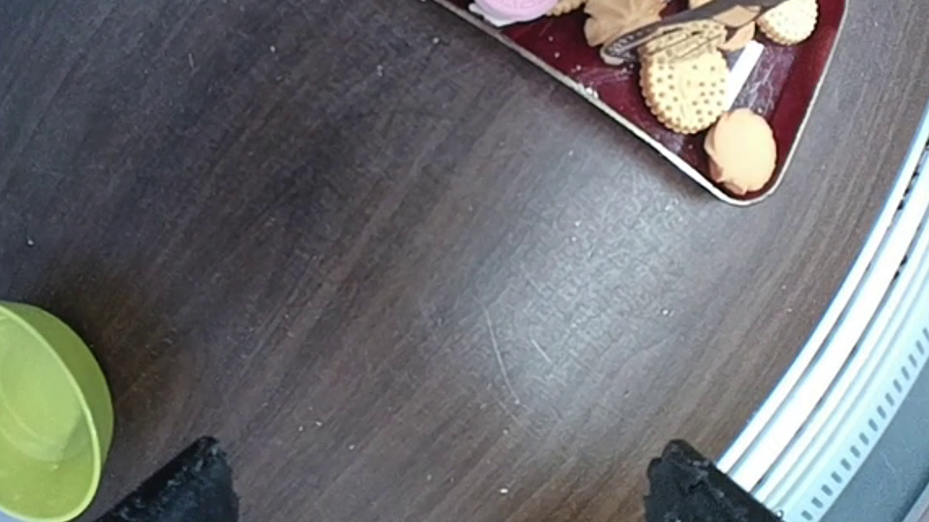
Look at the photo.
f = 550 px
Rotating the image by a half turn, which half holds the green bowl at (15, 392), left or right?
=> right
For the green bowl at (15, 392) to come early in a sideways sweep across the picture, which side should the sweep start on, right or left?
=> left
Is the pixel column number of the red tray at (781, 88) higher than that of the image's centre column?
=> yes
